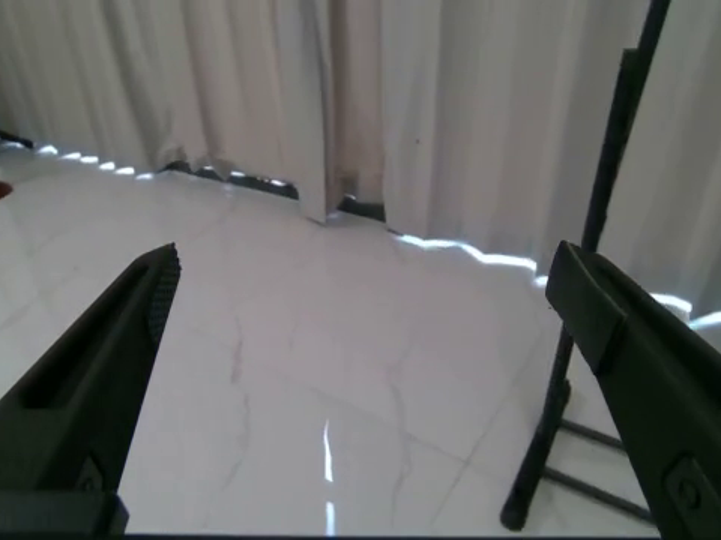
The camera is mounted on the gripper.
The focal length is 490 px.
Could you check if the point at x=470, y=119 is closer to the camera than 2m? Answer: Yep
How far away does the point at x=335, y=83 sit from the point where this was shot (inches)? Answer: Close to 65.0in.
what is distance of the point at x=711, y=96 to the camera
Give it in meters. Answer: The point at x=711, y=96 sits about 1.109m away.
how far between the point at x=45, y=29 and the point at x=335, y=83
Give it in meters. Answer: Somewhere around 1.533m.
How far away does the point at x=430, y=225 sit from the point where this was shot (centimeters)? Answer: Approximately 162.3cm.
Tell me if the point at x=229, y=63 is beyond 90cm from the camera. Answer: Yep
